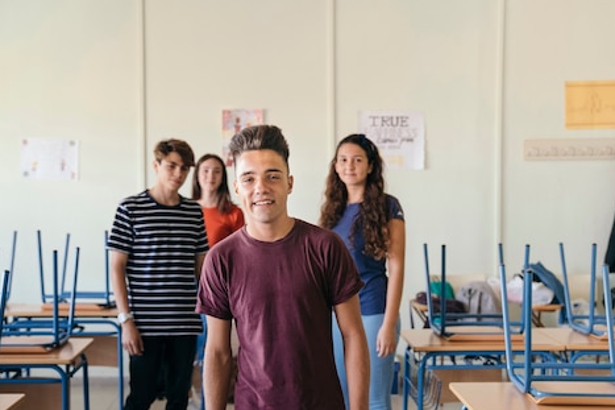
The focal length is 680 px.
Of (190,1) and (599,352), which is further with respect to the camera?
(190,1)

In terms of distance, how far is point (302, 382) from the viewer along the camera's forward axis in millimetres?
1380

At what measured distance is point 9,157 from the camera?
4.73 metres

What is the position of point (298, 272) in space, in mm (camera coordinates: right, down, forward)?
(-19, 136, 1388)

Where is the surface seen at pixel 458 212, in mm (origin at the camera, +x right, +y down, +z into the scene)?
(1059, 56, 4831)

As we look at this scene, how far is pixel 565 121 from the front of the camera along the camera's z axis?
4841mm

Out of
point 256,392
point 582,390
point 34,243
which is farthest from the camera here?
point 34,243

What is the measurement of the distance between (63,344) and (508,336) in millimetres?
1697

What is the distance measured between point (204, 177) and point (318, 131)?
4.78ft

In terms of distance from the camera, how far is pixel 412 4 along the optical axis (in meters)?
4.81

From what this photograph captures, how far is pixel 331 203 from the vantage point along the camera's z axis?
102 inches

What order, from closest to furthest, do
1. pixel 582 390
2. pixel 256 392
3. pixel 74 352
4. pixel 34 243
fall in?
1. pixel 256 392
2. pixel 582 390
3. pixel 74 352
4. pixel 34 243

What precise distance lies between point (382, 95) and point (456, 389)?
3017 mm

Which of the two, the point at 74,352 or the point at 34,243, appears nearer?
the point at 74,352

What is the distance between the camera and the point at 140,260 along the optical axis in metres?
2.59

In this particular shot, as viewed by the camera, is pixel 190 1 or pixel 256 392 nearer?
pixel 256 392

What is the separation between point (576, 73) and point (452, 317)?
102 inches

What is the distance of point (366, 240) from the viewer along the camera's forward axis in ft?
7.86

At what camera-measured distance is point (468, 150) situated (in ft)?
15.9

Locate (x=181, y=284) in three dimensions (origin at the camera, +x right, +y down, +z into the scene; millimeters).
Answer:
(-485, 303, 2608)

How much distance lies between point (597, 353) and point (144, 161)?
317cm

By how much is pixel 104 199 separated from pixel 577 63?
343cm

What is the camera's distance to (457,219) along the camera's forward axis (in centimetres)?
483
